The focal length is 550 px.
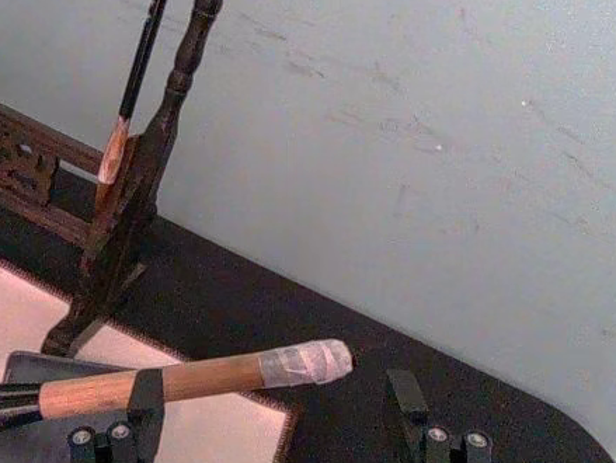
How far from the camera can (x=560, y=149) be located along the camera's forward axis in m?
0.409

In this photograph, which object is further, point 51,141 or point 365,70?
point 365,70

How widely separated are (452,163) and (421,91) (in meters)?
0.059

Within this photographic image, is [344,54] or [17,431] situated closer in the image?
[17,431]

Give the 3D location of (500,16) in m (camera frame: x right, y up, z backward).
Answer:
(0.129, 0.146, -0.381)

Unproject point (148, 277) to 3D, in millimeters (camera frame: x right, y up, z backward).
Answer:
(-119, -34, -401)

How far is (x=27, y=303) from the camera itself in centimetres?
32.4

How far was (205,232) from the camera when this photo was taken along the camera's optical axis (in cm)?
48.1

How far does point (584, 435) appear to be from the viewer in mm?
459

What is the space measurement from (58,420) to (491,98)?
13.49 inches

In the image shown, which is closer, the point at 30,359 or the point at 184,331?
the point at 30,359

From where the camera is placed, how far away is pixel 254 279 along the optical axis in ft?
1.491

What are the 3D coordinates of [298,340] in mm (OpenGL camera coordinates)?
(-8, -80, -411)

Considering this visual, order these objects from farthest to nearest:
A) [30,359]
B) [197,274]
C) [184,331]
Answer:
[197,274], [184,331], [30,359]

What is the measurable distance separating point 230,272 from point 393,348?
0.143m

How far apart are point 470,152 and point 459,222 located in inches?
2.21

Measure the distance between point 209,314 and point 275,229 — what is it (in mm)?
108

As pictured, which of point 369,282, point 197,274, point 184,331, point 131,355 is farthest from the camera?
point 369,282

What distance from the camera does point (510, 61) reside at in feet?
1.284

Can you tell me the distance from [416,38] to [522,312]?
0.232 meters

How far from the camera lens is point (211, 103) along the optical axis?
1.438 ft

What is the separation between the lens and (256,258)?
0.483 meters

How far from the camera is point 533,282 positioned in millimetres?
452
